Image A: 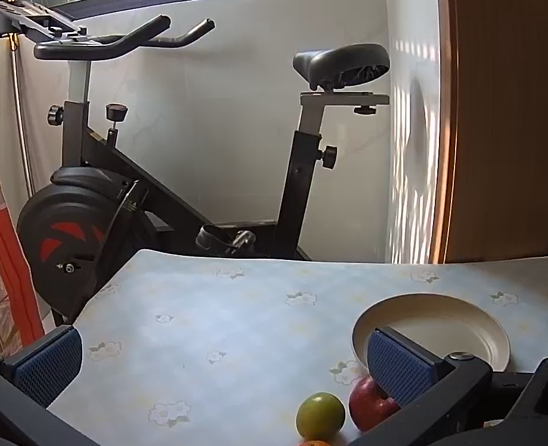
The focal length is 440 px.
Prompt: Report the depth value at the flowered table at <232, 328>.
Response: Looks like 22.6 inches.

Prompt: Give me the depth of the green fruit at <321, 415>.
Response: Looks like 15.1 inches.

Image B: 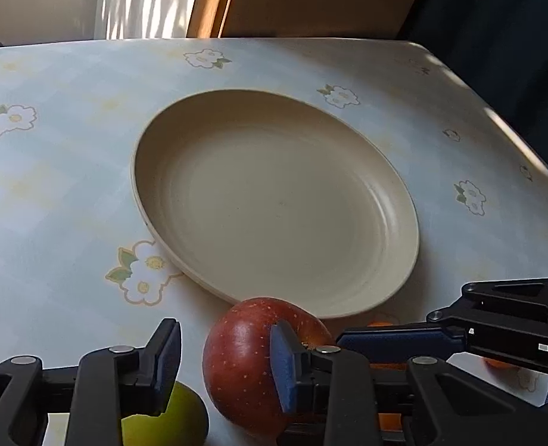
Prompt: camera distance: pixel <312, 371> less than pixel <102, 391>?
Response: No

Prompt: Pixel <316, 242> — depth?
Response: About 11.4 inches.

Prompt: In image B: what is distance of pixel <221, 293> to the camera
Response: Roughly 8.7 inches from the viewpoint.

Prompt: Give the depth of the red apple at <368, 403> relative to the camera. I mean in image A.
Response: Approximately 14.8 inches.

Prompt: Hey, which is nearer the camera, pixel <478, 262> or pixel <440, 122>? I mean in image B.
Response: Pixel <478, 262> is in front.

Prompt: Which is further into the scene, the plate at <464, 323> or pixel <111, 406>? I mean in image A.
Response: I'd go with the plate at <464, 323>.

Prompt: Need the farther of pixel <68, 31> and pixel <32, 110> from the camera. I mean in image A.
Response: I think pixel <32, 110>.

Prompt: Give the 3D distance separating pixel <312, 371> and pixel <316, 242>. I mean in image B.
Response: approx 7.1 inches

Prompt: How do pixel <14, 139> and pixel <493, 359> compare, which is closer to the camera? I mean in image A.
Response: Pixel <493, 359> sits closer.

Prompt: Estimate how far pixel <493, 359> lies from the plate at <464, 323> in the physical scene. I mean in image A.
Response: They're about 3.1 inches apart.

